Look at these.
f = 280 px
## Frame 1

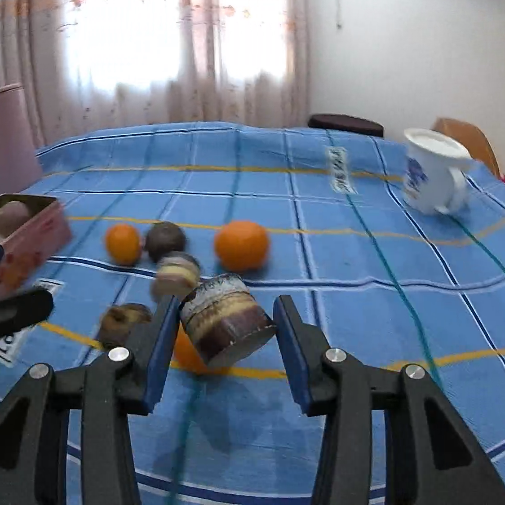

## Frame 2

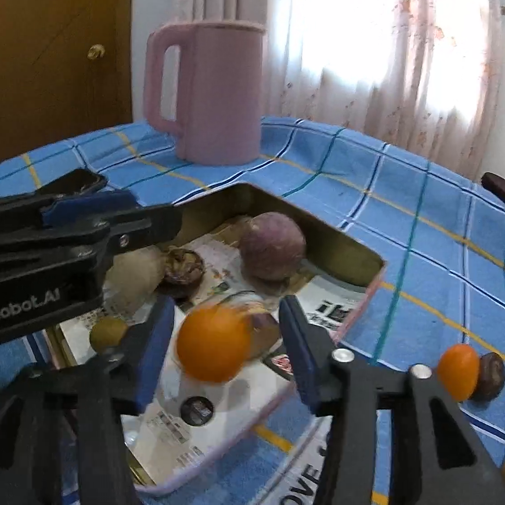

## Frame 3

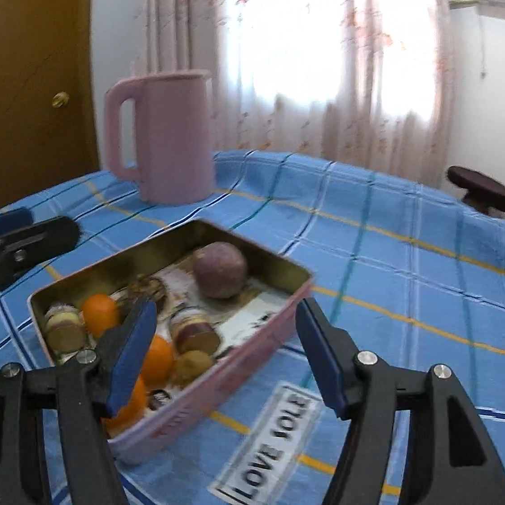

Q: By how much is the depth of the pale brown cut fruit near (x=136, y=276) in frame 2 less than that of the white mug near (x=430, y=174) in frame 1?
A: 110 mm
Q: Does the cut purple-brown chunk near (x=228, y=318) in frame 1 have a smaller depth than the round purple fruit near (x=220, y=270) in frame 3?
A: yes
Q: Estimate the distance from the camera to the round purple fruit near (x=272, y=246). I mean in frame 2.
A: 186 mm
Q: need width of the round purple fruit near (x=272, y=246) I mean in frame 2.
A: 48 mm
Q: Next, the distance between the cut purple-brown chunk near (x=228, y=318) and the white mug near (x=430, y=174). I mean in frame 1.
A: 329 mm
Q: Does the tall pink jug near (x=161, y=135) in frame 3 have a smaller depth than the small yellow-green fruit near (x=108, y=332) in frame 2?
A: no
